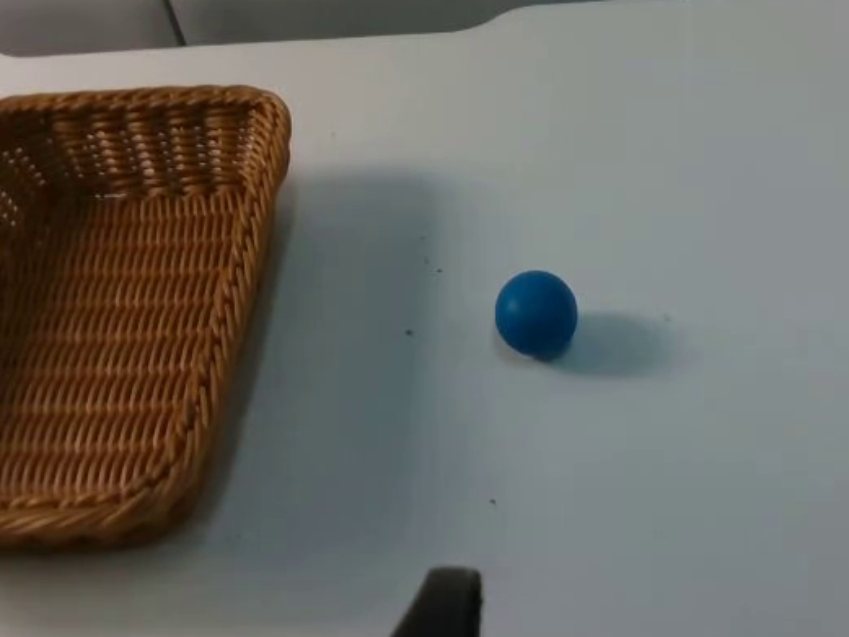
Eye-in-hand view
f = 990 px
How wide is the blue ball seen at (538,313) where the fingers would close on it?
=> 3.9 cm
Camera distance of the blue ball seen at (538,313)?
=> 46.5 cm
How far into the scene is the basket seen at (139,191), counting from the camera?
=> 58.6 cm
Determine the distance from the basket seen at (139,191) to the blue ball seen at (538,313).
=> 27.3 cm
